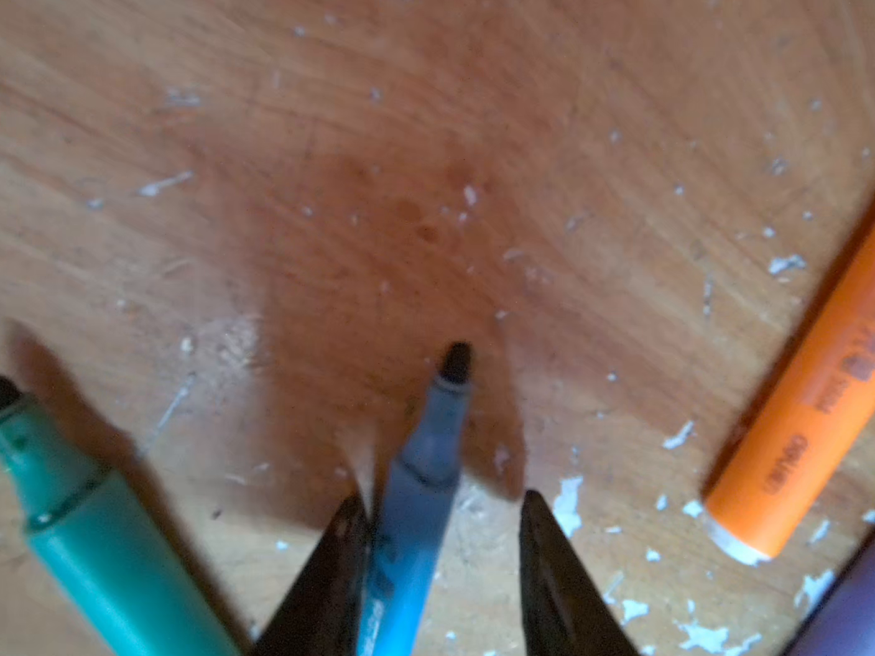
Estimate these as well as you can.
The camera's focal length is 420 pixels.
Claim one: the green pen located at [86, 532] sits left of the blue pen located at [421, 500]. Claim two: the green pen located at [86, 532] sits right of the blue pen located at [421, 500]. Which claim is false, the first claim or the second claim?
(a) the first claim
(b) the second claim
b
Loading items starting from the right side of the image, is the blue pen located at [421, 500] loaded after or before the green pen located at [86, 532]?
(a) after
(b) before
b
